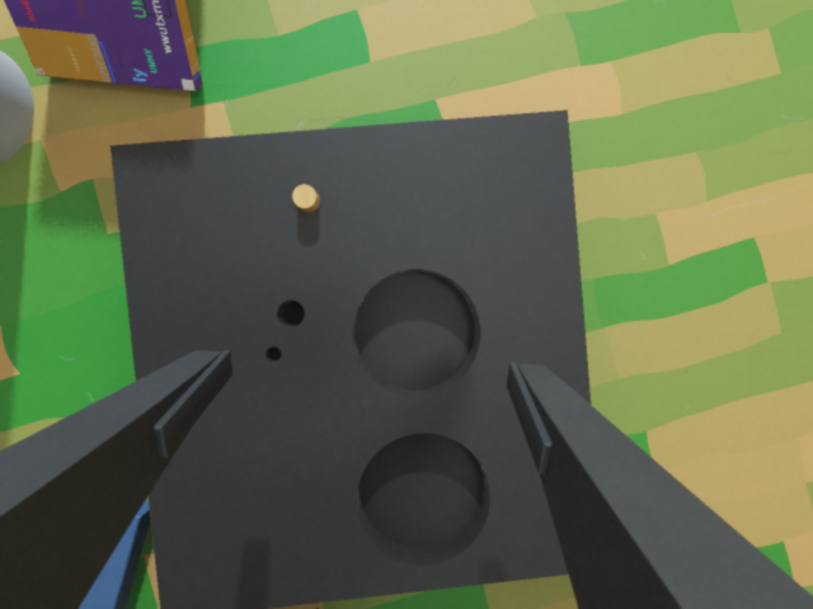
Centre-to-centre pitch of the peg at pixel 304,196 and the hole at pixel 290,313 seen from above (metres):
0.041 meters
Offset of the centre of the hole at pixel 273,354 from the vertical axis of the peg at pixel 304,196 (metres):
0.057 meters
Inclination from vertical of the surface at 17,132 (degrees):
2 deg
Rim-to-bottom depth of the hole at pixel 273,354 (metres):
0.006 meters
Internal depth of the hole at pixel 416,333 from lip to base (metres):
0.012 meters
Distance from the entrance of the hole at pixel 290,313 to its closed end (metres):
0.013 meters
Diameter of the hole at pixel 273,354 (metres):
0.006 meters
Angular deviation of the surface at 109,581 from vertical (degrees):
90 deg
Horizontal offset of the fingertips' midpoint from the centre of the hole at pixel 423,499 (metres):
0.059 meters
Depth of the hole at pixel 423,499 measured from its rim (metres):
0.012 meters
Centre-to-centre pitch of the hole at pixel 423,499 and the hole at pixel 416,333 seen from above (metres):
0.061 meters
